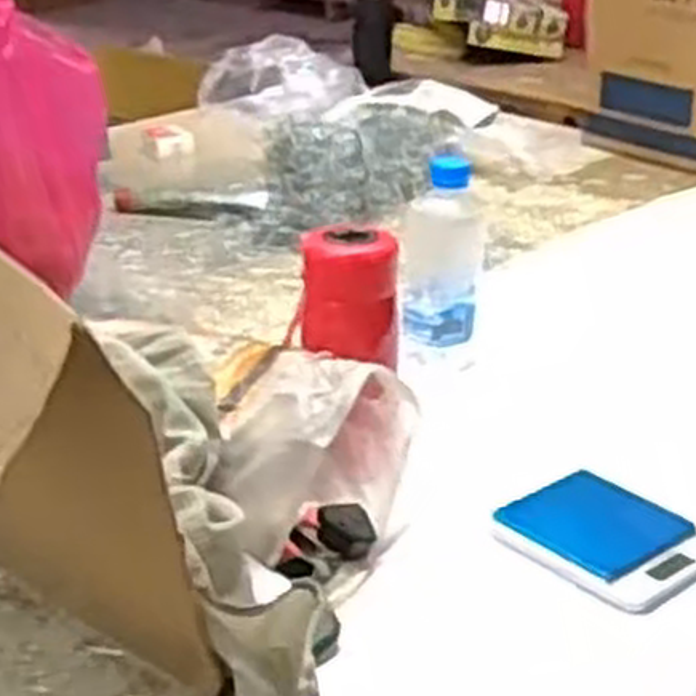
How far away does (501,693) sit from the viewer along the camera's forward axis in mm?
680

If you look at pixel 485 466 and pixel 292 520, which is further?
pixel 485 466

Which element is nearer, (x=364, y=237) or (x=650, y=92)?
(x=364, y=237)

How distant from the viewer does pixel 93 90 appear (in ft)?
2.979

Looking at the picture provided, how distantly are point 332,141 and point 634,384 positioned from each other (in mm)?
467

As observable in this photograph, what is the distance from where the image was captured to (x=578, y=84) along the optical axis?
2.062 metres

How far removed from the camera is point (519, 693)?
2.234 feet

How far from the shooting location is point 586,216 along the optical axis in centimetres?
145.5

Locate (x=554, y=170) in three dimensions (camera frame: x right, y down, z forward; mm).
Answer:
(278, -238, 1685)

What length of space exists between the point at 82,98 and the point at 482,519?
41.6 cm

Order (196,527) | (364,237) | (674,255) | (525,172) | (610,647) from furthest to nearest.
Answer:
1. (525,172)
2. (674,255)
3. (364,237)
4. (610,647)
5. (196,527)

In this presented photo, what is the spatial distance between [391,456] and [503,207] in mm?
679

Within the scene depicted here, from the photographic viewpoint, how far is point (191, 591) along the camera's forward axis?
1.972 feet

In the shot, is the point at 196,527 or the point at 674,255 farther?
the point at 674,255

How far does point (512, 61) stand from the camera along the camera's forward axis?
2.107m

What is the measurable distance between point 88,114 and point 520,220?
25.09 inches

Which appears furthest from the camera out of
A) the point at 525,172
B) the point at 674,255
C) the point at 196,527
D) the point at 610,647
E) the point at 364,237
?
the point at 525,172

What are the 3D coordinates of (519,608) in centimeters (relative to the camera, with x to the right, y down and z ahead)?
(10.4, 15.9, 74.3)

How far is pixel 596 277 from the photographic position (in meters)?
1.322

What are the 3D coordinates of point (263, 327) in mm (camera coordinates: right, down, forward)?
(-80, -19, 1161)

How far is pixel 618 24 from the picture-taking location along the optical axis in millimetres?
1699

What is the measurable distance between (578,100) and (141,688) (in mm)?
1585

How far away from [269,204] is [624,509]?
2.207ft
